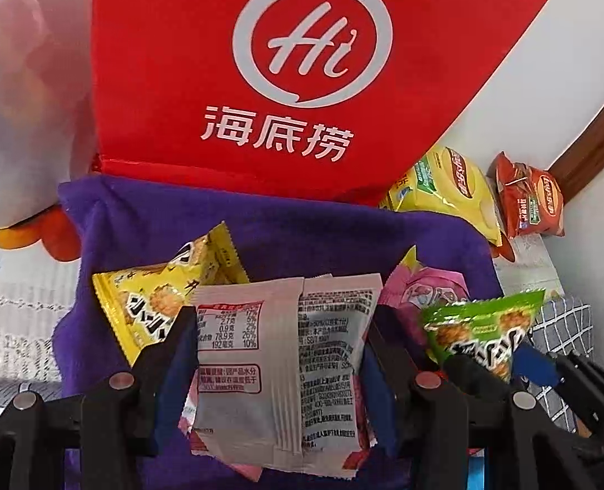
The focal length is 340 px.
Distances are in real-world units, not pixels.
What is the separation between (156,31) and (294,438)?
17.9 cm

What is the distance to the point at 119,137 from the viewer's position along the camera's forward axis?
181mm

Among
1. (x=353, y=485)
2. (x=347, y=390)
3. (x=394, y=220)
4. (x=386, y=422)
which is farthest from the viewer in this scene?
(x=394, y=220)

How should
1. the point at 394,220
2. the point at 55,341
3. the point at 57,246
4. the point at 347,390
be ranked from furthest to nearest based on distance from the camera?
the point at 394,220 → the point at 57,246 → the point at 55,341 → the point at 347,390

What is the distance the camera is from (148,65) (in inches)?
5.69

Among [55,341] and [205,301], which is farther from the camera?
[55,341]

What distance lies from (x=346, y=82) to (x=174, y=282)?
0.465ft

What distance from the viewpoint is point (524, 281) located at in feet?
1.272

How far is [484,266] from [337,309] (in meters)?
0.258

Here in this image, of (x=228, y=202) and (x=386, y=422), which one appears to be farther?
(x=228, y=202)

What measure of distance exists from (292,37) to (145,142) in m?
0.110

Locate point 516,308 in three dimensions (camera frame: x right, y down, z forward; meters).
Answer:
(0.116, 0.035, 0.156)

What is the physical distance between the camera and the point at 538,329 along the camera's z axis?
34.0cm

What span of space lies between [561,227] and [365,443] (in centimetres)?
59.1

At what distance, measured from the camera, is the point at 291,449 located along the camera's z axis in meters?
0.098

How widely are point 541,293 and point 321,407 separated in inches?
5.51

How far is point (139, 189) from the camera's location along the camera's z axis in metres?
0.208

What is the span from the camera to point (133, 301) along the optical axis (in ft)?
0.525

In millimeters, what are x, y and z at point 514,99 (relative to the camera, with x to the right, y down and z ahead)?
(287, -187, 361)

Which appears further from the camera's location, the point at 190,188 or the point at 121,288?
the point at 190,188

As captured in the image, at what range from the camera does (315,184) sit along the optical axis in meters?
0.249

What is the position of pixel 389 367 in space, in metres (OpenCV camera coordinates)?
(0.023, 0.033, 0.085)

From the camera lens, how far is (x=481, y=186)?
37.8 centimetres
